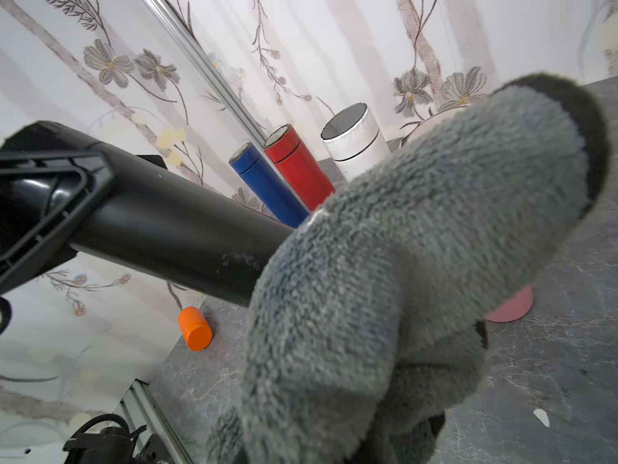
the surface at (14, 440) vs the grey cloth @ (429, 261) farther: The surface at (14, 440).
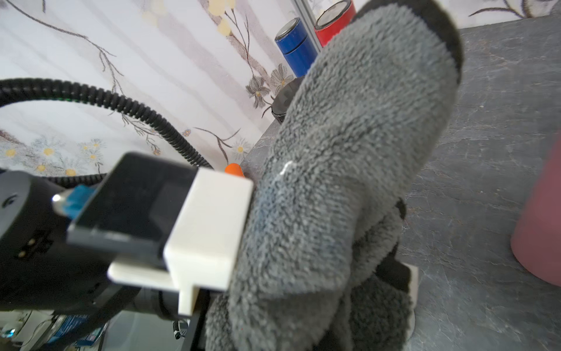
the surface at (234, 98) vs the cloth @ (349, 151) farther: The surface at (234, 98).
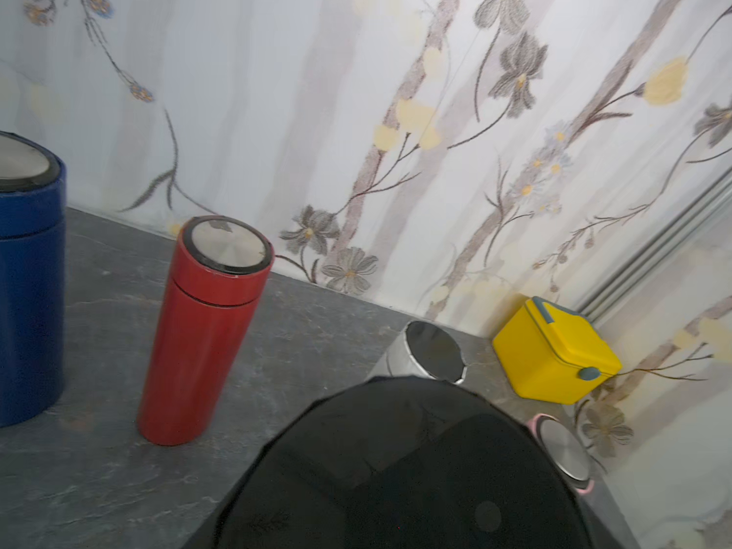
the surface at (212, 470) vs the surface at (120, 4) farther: The surface at (120, 4).
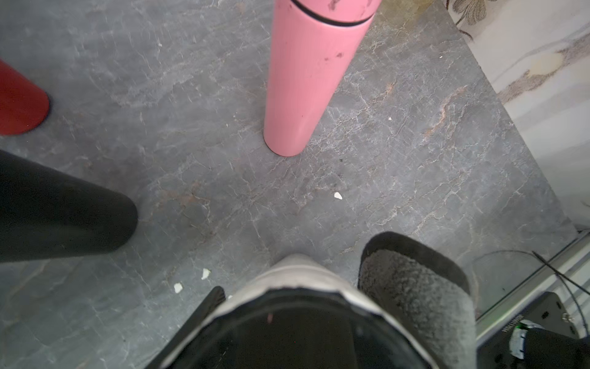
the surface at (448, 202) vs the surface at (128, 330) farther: The surface at (448, 202).
